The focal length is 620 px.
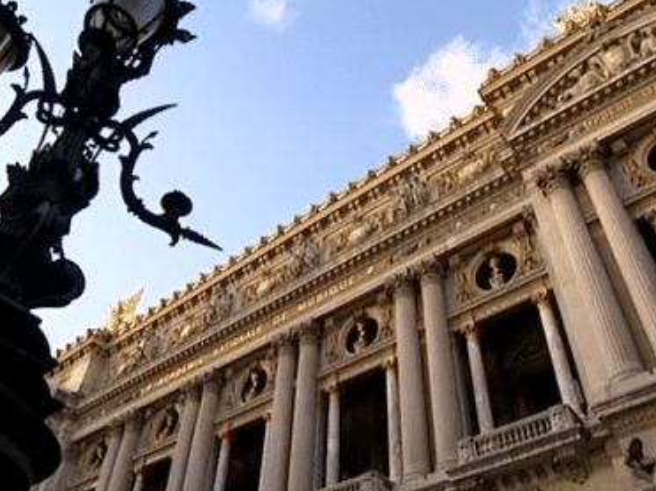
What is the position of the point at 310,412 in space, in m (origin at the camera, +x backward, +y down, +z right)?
(-17.08, 4.57, -0.46)

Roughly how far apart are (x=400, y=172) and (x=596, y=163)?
751cm

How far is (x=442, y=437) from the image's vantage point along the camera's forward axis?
13346mm

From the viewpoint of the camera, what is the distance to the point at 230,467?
20081mm

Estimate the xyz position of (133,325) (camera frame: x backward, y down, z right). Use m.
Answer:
(-28.25, 3.59, -8.64)

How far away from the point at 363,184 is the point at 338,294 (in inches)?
183

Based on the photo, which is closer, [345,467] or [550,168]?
[550,168]

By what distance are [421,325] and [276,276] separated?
783 centimetres

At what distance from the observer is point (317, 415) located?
56.3ft

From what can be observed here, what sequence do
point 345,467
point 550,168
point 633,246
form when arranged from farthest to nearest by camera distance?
point 345,467 → point 550,168 → point 633,246

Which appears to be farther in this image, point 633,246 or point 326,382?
point 326,382

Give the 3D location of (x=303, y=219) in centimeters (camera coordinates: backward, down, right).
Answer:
(-2325, -96, -90)

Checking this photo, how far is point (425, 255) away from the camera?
17.3m

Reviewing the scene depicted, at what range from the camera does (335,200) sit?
22609 millimetres

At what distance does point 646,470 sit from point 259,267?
1690 cm

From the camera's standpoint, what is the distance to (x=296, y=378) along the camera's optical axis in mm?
18627

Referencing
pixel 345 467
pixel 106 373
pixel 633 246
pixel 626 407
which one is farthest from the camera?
pixel 106 373

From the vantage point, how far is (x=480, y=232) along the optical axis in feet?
54.2

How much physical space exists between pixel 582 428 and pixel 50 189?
9.73m

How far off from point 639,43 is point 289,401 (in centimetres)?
1384

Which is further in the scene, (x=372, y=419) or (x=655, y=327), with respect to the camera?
(x=372, y=419)

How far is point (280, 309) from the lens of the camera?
20800 millimetres

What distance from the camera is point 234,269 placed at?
81.1 feet
